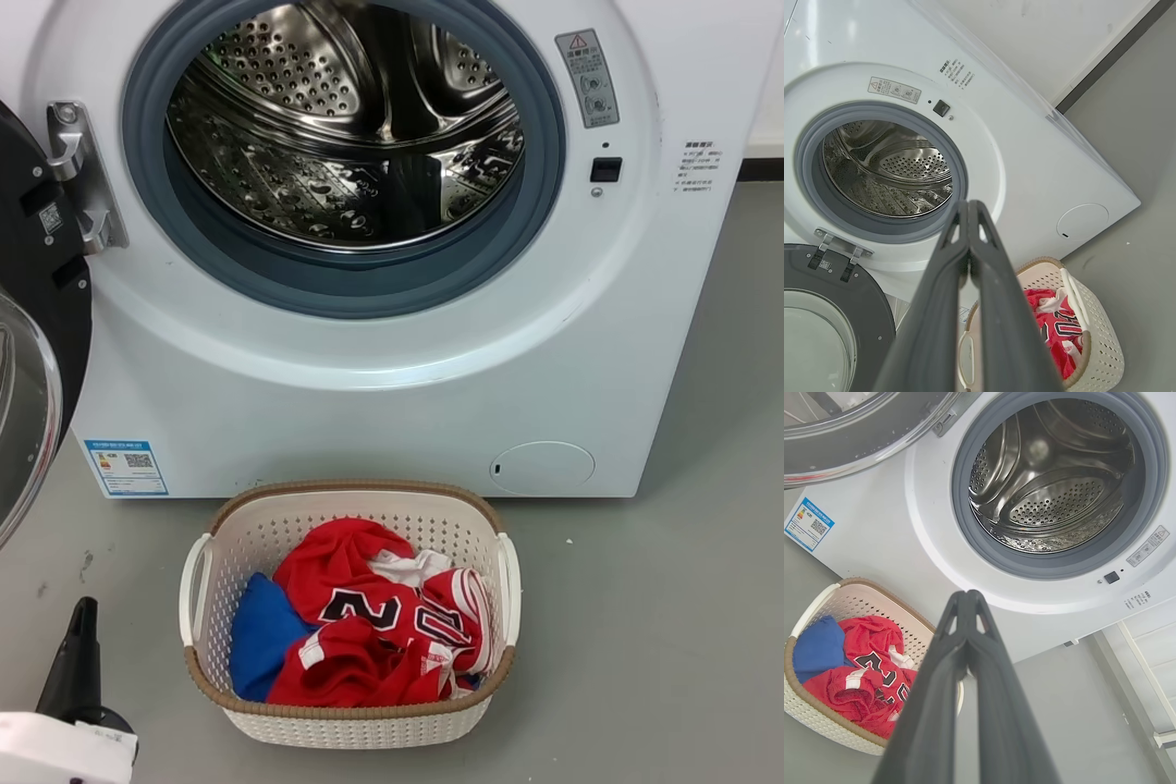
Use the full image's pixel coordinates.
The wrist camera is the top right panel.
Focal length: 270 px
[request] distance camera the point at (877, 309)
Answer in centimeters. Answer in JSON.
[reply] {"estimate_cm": 61.8}
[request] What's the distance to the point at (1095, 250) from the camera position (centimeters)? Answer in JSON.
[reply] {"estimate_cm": 65.8}
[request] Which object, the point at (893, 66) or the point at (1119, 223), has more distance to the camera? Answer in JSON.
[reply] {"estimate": "point at (1119, 223)"}
